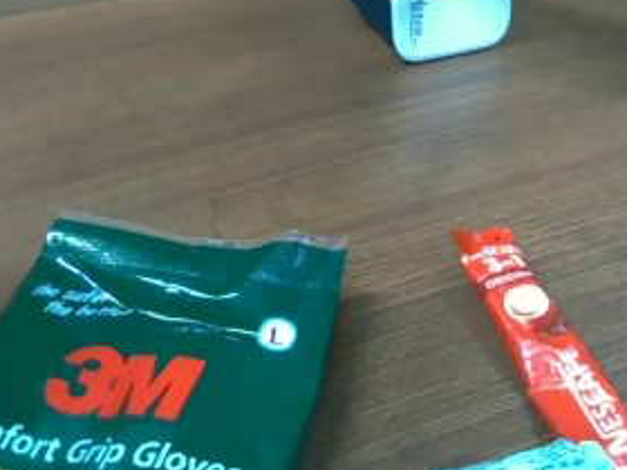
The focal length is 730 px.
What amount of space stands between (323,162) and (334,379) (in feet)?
0.480

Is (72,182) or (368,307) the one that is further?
(72,182)

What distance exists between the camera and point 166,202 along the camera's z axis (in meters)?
0.379

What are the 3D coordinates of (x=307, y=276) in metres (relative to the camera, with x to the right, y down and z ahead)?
(-0.002, 0.016, 0.294)

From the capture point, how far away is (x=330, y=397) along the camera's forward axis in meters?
0.286

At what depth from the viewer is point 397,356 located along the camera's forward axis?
0.981 feet

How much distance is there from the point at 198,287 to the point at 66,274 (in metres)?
0.060

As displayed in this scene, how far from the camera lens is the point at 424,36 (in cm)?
46.5

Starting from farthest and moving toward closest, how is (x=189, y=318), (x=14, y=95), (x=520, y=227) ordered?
(x=14, y=95), (x=520, y=227), (x=189, y=318)

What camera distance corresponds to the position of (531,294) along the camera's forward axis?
11.88 inches

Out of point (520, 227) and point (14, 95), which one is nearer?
point (520, 227)

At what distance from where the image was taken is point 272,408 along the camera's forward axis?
0.256 metres

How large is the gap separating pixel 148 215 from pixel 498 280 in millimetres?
176

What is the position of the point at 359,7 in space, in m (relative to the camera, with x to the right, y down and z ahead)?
(0.034, -0.166, 0.521)

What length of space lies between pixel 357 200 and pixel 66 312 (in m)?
0.152

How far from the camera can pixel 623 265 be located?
33.2 centimetres

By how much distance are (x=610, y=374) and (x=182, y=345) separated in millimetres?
168

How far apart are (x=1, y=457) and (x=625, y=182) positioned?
0.315 metres

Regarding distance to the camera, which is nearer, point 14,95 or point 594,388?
point 594,388

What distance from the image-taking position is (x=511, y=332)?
293 mm

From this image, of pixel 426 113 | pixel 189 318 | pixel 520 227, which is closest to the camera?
pixel 189 318

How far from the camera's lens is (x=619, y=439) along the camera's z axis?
0.827 feet

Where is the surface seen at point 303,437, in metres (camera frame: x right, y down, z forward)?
(-0.003, 0.068, 0.250)
